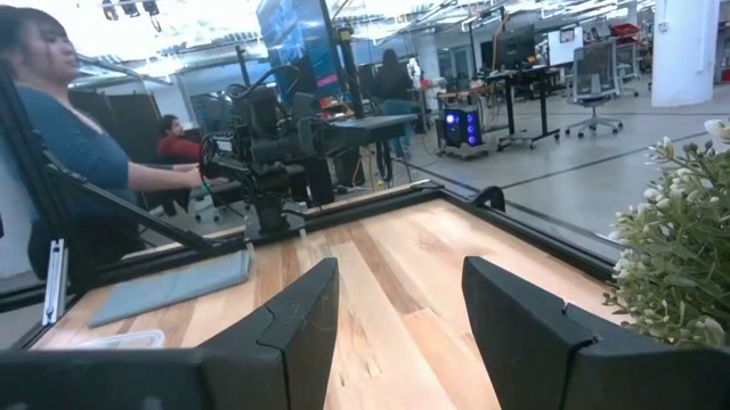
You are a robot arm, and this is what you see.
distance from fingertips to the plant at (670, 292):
13 centimeters
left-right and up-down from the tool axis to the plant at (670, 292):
right by 12 centimeters, down by 4 centimeters
